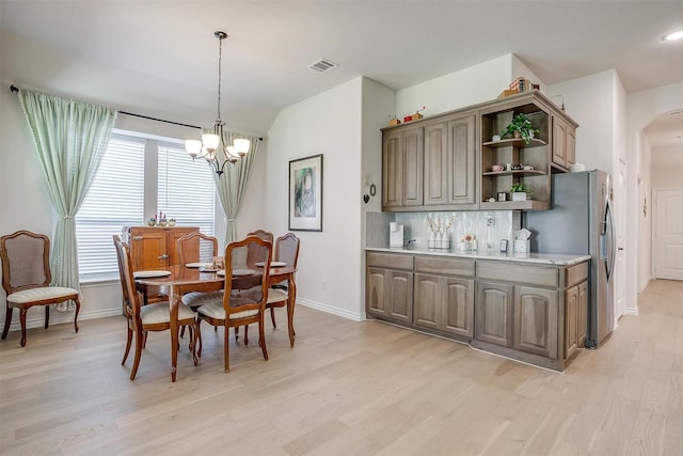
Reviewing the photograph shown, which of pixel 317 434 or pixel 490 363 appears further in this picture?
pixel 490 363

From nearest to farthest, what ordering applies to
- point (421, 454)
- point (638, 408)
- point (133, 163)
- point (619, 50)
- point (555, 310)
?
1. point (421, 454)
2. point (638, 408)
3. point (555, 310)
4. point (619, 50)
5. point (133, 163)

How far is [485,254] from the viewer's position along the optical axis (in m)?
3.39

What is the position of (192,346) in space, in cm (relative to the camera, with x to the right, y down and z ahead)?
(-131, 104, 313)

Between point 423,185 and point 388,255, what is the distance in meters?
0.93

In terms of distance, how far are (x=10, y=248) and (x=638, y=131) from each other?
776 centimetres

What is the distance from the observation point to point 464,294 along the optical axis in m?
3.45

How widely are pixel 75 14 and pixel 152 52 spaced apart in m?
0.74

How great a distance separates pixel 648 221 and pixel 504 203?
656 cm

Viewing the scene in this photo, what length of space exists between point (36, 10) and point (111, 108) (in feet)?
4.89

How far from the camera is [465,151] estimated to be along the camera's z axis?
3789 millimetres

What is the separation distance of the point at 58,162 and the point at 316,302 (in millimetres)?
3498

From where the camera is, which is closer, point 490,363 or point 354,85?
point 490,363

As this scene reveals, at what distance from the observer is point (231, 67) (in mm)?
4102

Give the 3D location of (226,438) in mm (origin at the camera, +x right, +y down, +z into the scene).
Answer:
(-636, 1165, 1971)

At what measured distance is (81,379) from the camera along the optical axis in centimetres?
266

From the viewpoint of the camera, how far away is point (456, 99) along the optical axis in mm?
4199

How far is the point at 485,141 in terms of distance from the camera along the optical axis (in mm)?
3701

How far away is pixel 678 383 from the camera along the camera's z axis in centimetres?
267

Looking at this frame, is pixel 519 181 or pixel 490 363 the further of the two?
pixel 519 181

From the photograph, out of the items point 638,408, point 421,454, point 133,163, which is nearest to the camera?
point 421,454

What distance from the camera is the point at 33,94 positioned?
3859mm

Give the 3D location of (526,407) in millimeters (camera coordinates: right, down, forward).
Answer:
(1205, 1167, 2314)
